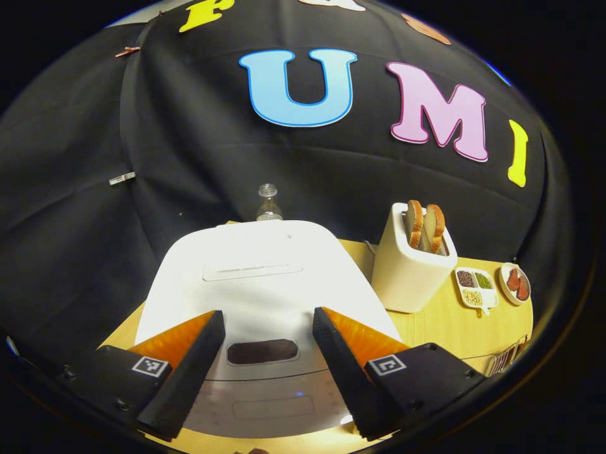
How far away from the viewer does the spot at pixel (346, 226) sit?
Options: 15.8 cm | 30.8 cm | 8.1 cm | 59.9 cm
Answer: 59.9 cm
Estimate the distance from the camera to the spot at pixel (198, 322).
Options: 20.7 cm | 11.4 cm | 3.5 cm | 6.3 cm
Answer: 11.4 cm
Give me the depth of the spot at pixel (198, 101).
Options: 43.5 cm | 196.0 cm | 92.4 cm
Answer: 43.5 cm
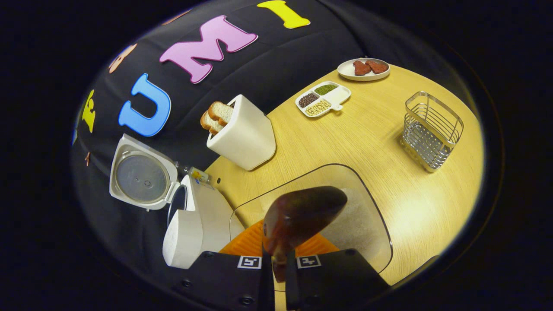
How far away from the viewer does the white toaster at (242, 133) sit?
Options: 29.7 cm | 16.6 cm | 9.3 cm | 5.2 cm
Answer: 29.7 cm
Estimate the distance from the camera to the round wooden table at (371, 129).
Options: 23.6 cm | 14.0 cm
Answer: 23.6 cm
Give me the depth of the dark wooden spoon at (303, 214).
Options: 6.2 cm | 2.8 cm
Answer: 6.2 cm
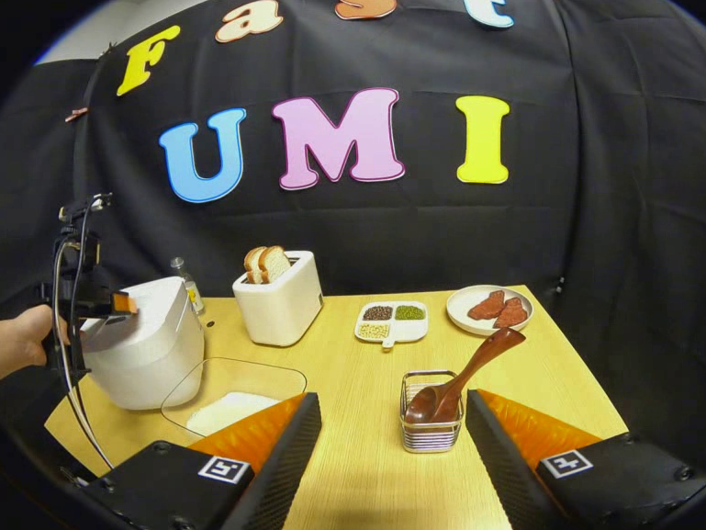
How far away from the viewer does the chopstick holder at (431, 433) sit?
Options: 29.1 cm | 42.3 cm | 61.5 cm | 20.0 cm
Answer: 29.1 cm
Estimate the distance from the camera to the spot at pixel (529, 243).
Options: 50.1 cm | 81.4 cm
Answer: 81.4 cm
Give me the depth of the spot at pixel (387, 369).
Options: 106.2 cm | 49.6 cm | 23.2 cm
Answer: 49.6 cm
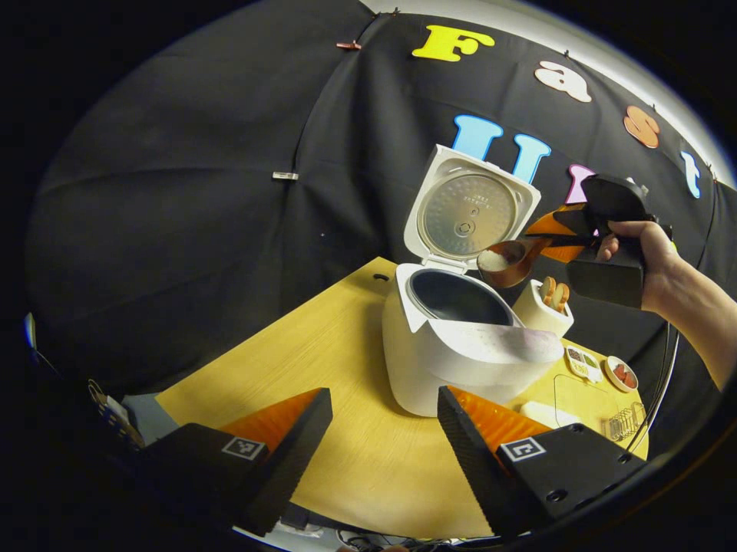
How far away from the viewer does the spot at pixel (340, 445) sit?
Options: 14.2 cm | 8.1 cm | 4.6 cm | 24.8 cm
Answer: 24.8 cm
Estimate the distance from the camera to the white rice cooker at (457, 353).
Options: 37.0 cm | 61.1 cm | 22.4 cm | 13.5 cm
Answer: 22.4 cm
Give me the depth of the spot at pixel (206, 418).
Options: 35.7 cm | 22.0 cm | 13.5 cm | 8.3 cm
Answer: 22.0 cm
